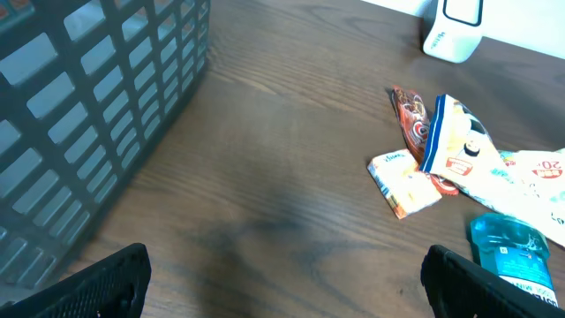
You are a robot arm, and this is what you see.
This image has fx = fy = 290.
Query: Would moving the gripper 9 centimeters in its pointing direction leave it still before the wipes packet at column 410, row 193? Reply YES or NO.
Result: YES
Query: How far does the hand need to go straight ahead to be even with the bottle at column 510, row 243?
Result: ~7 inches
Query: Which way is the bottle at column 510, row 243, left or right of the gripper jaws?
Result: right
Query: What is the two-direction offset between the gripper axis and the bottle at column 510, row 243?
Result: right 10 inches; down 6 inches
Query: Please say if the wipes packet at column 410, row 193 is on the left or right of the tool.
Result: right
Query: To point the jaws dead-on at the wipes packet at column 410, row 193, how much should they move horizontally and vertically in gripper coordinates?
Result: right 6 inches; down 4 inches
